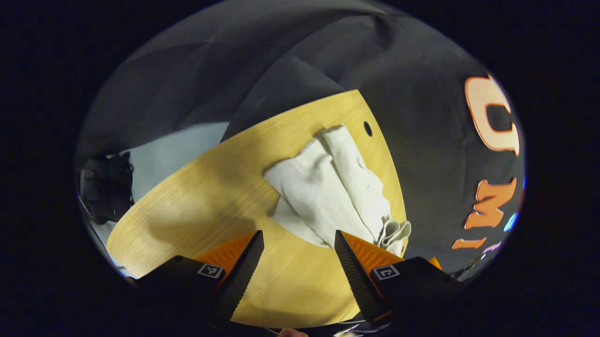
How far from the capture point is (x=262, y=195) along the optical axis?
0.189 meters

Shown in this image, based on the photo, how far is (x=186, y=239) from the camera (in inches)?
4.56

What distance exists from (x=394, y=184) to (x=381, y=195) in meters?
0.267

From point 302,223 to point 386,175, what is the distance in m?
0.453

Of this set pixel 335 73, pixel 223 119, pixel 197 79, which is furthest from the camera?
pixel 223 119

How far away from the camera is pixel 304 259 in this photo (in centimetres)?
20.9

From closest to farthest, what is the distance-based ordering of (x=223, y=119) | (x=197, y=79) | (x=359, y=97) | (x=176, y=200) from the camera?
(x=176, y=200), (x=197, y=79), (x=359, y=97), (x=223, y=119)

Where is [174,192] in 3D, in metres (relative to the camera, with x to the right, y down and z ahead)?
(-0.136, 0.026, 0.121)

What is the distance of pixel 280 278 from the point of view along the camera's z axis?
172 millimetres

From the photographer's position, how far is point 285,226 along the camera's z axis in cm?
19.7

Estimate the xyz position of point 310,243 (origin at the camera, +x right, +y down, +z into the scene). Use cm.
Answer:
(1.8, 13.4, 22.0)

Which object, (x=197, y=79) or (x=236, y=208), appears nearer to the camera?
(x=236, y=208)

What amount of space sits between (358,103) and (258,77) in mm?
385

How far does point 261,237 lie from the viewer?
0.142 metres

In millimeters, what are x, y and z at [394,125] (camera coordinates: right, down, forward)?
(392, -216, 498)

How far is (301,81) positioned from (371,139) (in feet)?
1.130

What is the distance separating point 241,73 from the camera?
0.363 meters

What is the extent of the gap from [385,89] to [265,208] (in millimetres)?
596

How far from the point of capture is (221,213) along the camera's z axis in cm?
15.1

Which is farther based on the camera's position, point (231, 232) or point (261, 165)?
point (261, 165)

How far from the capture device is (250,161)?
187mm

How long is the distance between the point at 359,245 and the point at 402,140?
598 millimetres

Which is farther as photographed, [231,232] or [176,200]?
[231,232]
